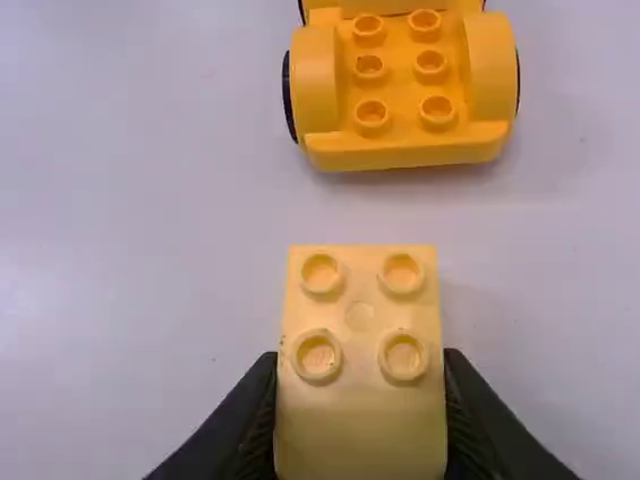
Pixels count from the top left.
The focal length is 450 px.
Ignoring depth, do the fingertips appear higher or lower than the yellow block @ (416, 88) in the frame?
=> lower
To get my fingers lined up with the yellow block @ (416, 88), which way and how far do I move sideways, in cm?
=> right 1.3 centimetres
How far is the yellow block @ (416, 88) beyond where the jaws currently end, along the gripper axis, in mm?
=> 49 millimetres
